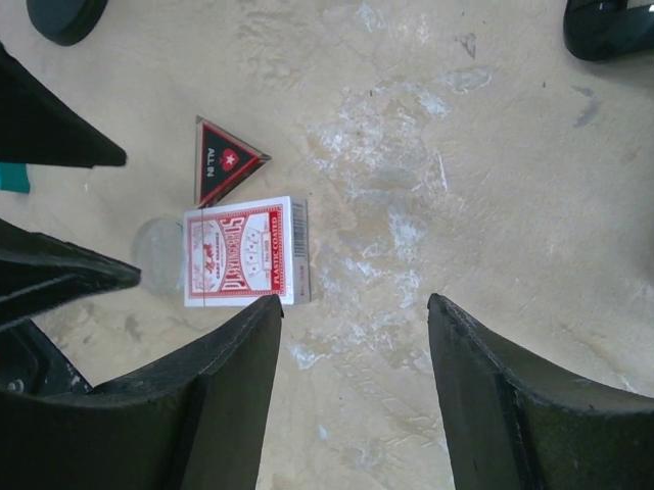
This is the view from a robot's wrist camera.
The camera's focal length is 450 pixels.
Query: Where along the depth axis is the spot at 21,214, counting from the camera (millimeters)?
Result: Around 451 millimeters.
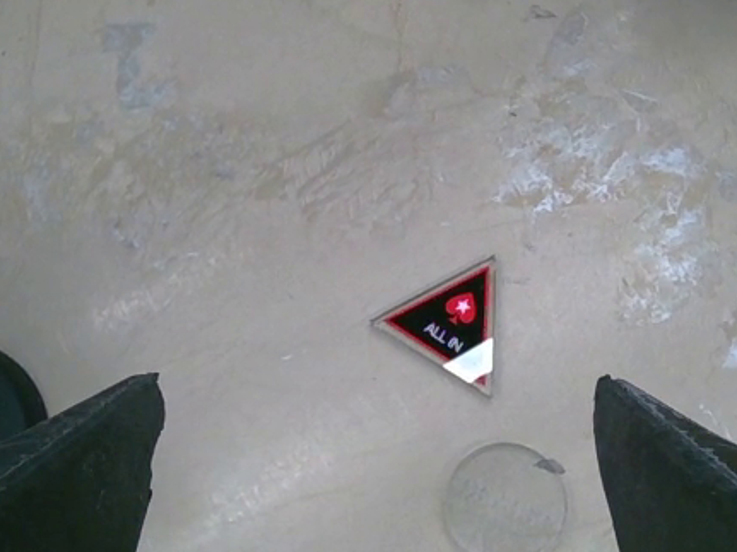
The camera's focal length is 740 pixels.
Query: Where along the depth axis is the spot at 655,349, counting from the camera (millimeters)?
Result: Around 351 millimeters.
